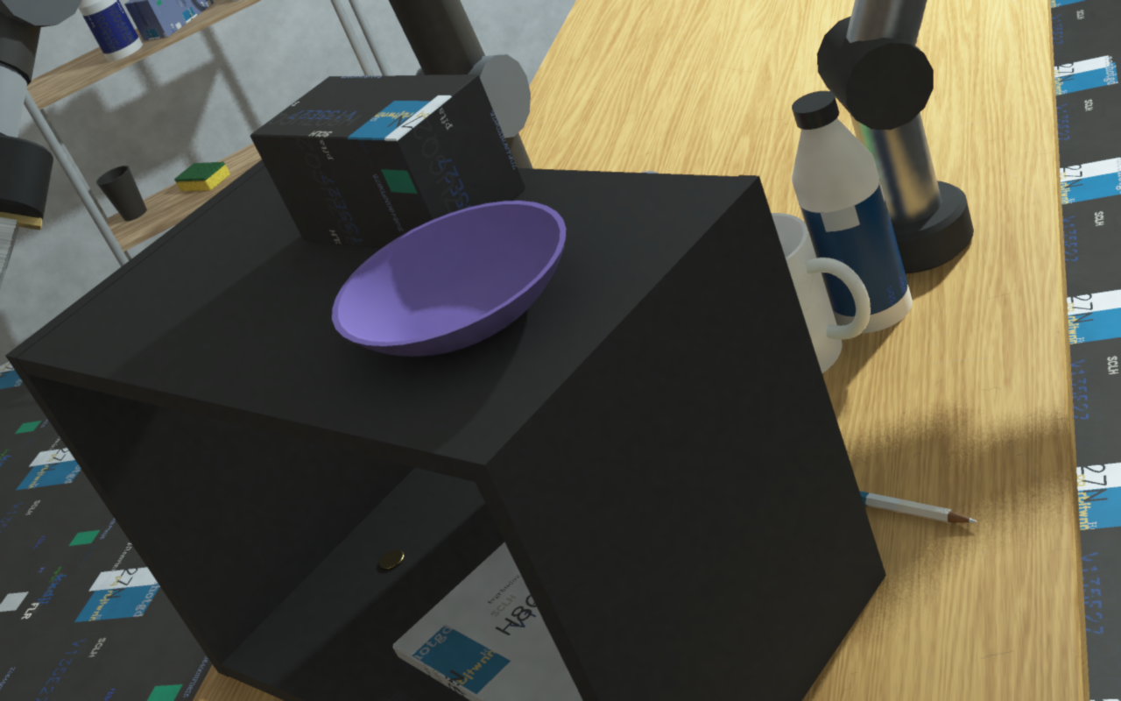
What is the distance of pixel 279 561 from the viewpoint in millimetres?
1023

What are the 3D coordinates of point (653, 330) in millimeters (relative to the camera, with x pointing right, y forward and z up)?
(43, 675, 9)

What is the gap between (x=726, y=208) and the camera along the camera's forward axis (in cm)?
70.8

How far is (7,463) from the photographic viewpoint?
9.278 feet

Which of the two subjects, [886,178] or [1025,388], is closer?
[1025,388]

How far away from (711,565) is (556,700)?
0.540ft

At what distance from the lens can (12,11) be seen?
95.0 cm

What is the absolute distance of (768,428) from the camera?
754mm

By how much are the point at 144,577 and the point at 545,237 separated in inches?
70.81

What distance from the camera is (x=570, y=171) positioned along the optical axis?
0.805 m

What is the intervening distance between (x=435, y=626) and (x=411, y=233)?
0.299m

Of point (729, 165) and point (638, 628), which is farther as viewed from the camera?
point (729, 165)

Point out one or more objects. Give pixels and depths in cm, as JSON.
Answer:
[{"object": "bottle", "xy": [847, 213], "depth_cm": 101.3}, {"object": "coin", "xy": [391, 560], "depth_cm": 102.0}]

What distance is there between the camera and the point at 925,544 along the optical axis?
0.873 meters

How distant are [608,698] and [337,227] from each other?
1.007ft

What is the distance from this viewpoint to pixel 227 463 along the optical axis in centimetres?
98.1

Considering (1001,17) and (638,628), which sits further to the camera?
(1001,17)

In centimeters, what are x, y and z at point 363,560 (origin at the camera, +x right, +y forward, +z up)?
(-13.9, 103.5, -14.7)
